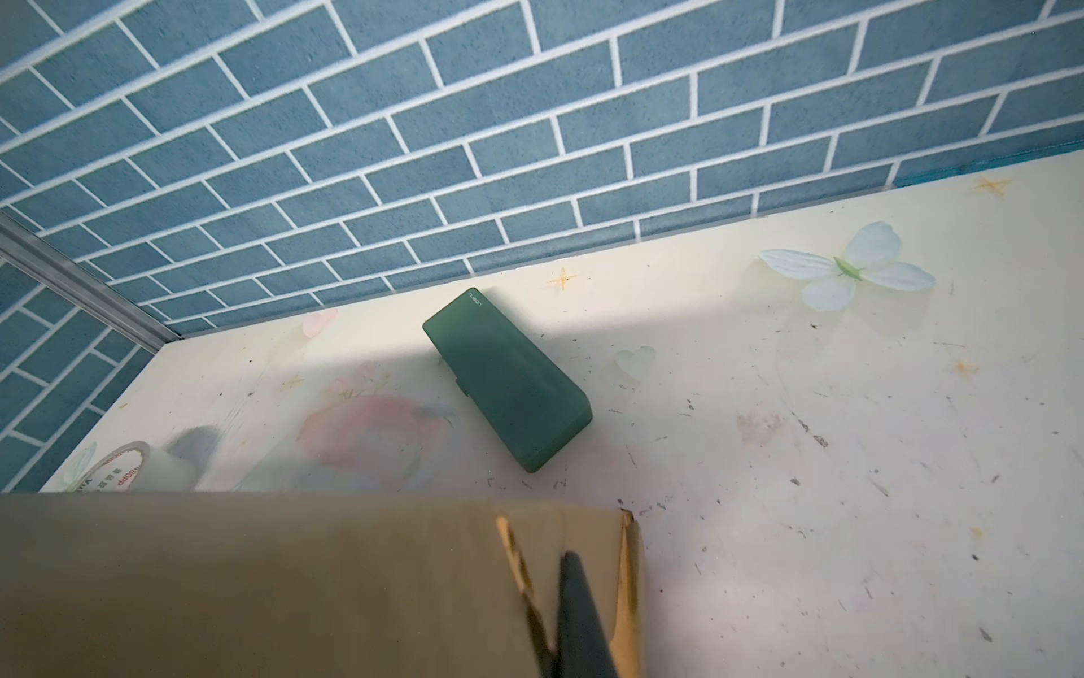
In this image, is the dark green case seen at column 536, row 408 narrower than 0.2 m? Yes.
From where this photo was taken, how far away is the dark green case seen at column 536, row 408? 29.3 cm.
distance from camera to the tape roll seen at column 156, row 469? 36.4 cm.
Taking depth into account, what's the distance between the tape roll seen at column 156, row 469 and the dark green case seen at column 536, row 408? 37.9 cm.
